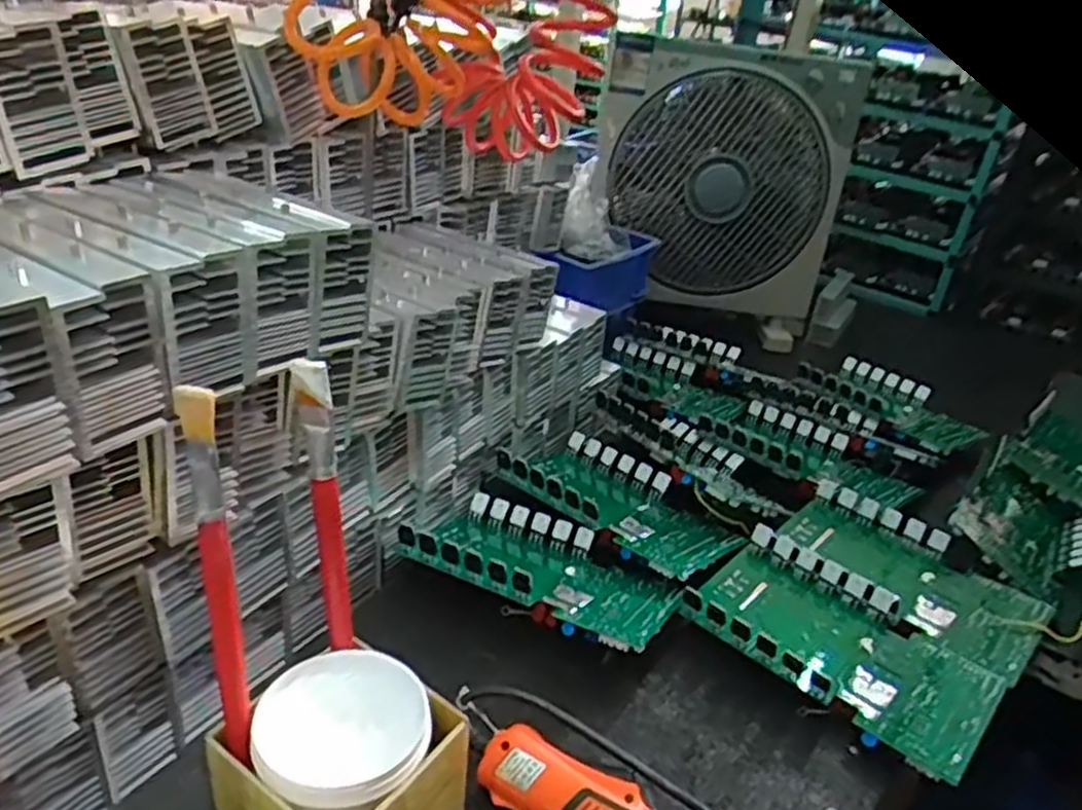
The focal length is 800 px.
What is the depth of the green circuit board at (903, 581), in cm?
73.2
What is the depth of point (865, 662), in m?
0.64
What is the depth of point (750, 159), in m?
1.10
